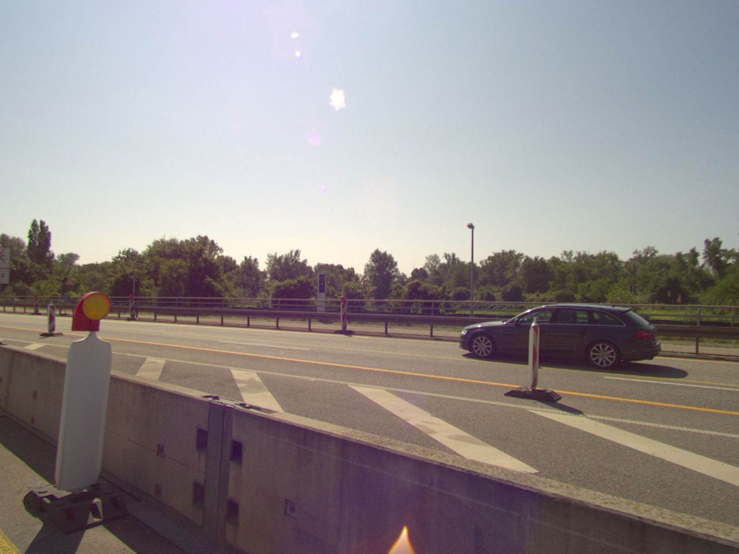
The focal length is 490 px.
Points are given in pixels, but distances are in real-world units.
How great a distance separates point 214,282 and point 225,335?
58.5ft

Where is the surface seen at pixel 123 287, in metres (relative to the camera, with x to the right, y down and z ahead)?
(-20.20, 0.85, 38.71)

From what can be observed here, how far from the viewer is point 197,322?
2619 centimetres

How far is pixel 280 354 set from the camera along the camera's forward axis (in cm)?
1344

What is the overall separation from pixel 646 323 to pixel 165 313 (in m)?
23.8

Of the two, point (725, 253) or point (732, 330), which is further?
point (725, 253)

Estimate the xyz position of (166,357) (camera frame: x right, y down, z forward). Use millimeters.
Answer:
(-5469, 2109, 12769)

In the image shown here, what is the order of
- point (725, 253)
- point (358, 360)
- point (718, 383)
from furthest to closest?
point (725, 253) > point (358, 360) > point (718, 383)

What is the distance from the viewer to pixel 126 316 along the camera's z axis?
104ft

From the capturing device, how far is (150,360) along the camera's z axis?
12225 millimetres

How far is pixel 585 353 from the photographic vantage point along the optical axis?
1154 cm

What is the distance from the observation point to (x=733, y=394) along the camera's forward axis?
8.83 metres

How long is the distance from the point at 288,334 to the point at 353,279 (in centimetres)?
761

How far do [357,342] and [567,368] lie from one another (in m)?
7.41

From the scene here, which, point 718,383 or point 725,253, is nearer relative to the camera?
point 718,383

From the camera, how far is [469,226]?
2203 cm

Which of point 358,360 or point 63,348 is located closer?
point 358,360

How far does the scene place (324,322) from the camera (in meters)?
25.4

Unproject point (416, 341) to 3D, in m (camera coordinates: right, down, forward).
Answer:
(1.64, 2.20, 17.26)

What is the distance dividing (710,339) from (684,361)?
62 cm

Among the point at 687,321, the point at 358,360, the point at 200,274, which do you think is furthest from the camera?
the point at 200,274

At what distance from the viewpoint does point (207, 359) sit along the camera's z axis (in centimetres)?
1246

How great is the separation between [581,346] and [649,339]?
4.42 feet
